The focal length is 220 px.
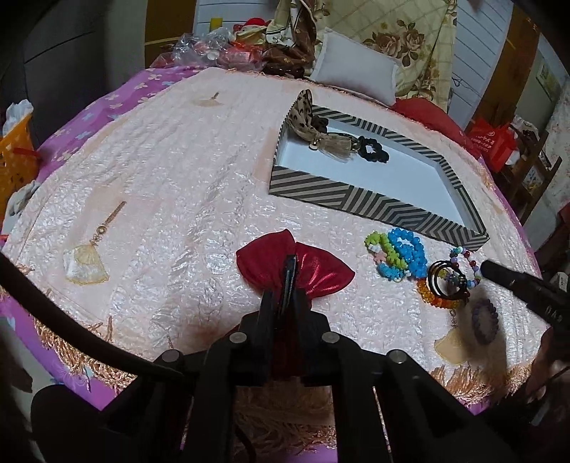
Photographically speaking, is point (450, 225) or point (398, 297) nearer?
point (398, 297)

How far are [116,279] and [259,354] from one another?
14.7cm

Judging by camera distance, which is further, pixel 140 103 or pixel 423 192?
pixel 140 103

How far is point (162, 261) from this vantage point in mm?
160

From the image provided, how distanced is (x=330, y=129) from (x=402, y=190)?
170 mm

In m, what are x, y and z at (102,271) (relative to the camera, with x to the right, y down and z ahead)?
(-0.158, 0.028, 0.139)

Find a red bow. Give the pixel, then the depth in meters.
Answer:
(321, 274), 0.144 meters

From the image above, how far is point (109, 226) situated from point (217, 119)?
0.253 meters

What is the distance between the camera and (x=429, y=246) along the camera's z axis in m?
0.232

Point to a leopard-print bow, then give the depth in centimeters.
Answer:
(305, 114), 27.8 centimeters

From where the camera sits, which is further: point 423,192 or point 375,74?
point 375,74

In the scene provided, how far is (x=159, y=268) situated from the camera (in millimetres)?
156

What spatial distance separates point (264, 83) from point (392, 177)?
0.448 m

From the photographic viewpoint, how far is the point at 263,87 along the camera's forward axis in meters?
0.469

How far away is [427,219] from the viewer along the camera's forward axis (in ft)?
0.706

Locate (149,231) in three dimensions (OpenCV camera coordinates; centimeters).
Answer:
(-12.4, -0.7, 17.4)

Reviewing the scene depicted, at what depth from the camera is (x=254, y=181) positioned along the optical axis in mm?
236

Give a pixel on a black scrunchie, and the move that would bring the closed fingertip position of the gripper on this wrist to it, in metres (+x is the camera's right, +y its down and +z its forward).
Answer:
[372, 146], offset (0.158, -0.201, 0.216)

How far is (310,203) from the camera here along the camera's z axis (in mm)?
232

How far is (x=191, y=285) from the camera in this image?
6.06 inches
